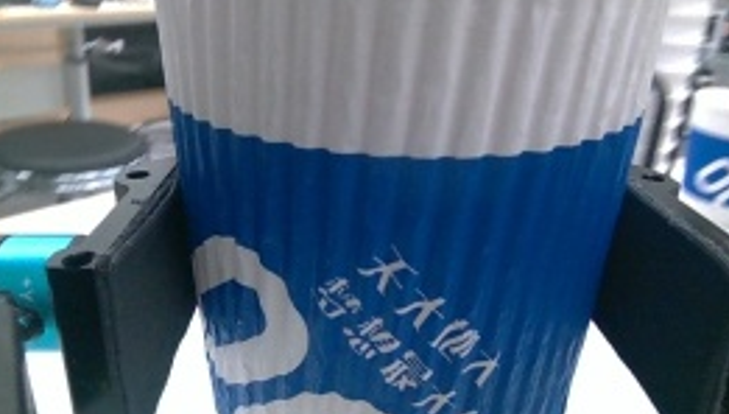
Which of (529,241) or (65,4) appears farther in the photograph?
(65,4)

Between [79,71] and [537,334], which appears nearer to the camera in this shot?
[537,334]

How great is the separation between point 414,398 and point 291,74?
42 mm

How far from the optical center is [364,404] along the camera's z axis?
2.98 inches

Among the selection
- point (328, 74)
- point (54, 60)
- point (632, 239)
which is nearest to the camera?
point (328, 74)

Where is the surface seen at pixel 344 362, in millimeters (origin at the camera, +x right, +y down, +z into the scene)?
(-2, 19, 74)

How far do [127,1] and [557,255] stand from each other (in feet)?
5.432

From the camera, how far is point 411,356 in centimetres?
7.3

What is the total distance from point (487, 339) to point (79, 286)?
0.048 m

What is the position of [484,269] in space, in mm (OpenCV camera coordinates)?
(13, 7, 69)

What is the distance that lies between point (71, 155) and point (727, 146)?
1.024 m

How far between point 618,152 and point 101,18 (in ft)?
4.918

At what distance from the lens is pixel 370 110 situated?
0.061 metres

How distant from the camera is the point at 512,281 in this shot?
0.234 ft

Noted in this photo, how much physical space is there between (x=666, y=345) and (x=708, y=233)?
1.5 centimetres

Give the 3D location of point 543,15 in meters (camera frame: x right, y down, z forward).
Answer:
(0.017, -0.018, 0.058)

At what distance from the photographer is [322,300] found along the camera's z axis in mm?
71

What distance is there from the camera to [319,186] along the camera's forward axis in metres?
0.065

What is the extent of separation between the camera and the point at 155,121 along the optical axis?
2637 millimetres

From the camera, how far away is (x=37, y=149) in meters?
1.086

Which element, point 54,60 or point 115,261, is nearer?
point 115,261

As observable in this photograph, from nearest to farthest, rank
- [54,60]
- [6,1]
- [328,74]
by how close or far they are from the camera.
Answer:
1. [328,74]
2. [6,1]
3. [54,60]

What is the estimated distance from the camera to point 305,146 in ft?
0.210
